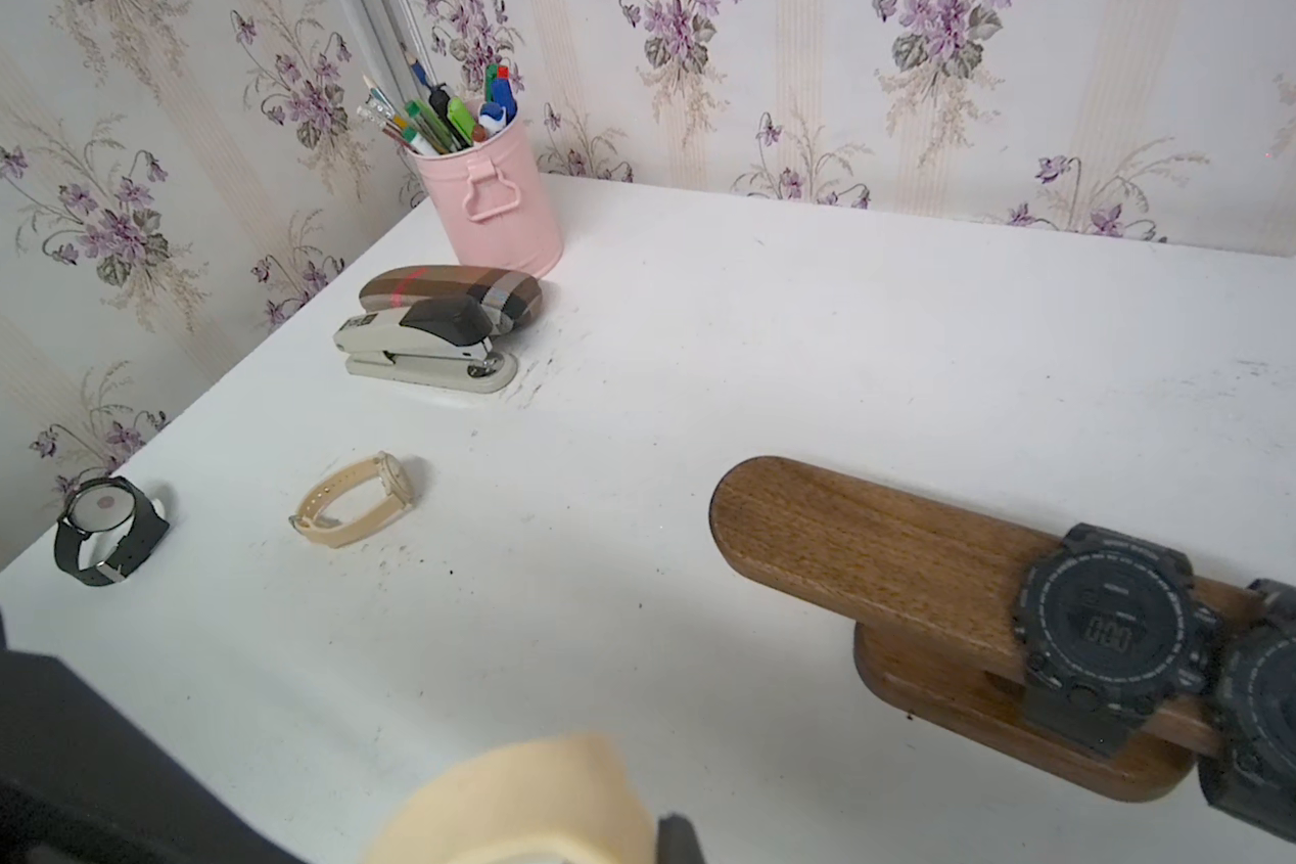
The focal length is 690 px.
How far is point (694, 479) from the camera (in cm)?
41.5
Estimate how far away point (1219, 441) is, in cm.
35.5
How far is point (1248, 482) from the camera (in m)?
0.338
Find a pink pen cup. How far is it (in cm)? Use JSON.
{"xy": [489, 197], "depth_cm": 52.7}
